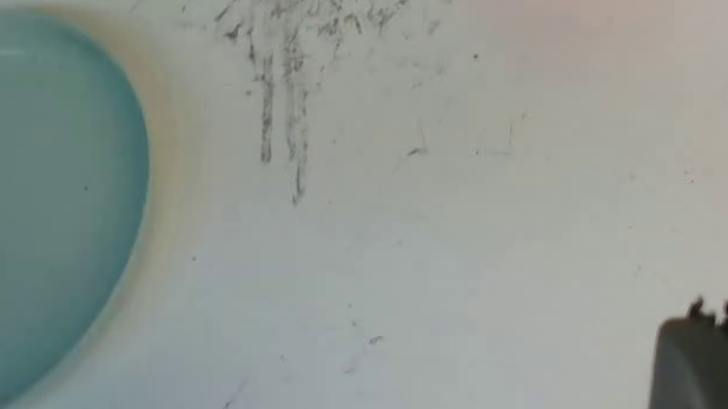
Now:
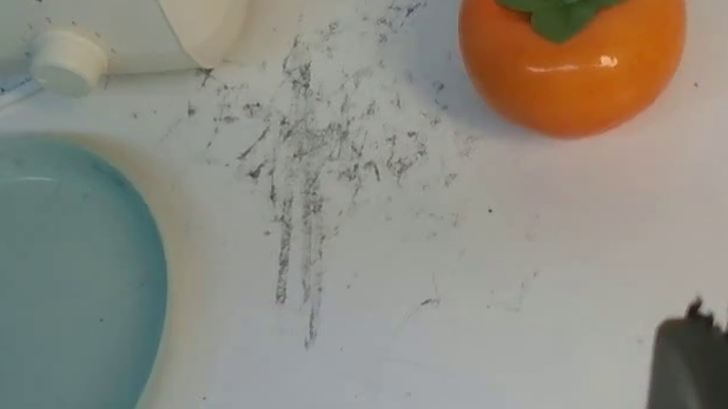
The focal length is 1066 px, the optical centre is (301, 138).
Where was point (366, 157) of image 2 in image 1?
[346, 10]
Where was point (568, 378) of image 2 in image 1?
[558, 218]
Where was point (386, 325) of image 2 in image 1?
[374, 178]
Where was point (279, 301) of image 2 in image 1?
[264, 160]
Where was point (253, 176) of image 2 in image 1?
[231, 36]
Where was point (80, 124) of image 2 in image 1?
out of view
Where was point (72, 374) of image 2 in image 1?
[60, 246]
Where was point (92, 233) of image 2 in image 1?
[70, 106]
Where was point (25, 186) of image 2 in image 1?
out of view
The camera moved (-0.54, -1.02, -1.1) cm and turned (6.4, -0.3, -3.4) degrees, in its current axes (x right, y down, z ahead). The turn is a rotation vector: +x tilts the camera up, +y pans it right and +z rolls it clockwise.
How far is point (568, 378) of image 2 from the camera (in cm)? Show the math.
Same point in image 1: (558, 218)
Lens distortion: small
Corrected for the turn = (558, 218) rotated by (-6.4, 0.3, 3.4) degrees = (559, 355)
Parallax in y = 355 - 378 = -23 px
Pixels from centre = 355 - 138 = 217 px
Depth = (focal length · move down - pixels from centre · move ahead) / parallax = (1066 · (-1.02) - 217 · (-1.1)) / (-23) = (-1087.32 - (-238.7)) / (-23) = -848.62 / (-23) = 36.9 cm
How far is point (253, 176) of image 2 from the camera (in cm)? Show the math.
Same point in image 1: (231, 36)
Lens distortion: small
Corrected for the turn = (231, 36) rotated by (-6.4, 0.3, 3.4) degrees = (240, 152)
Parallax in y = 152 - 176 = -24 px
Pixels from centre = 152 - 138 = 14 px
Depth = (focal length · move down - pixels from centre · move ahead) / parallax = (1066 · (-1.02) - 14 · (-1.1)) / (-24) = (-1087.32 - (-15.4)) / (-24) = -1071.92 / (-24) = 44.7 cm
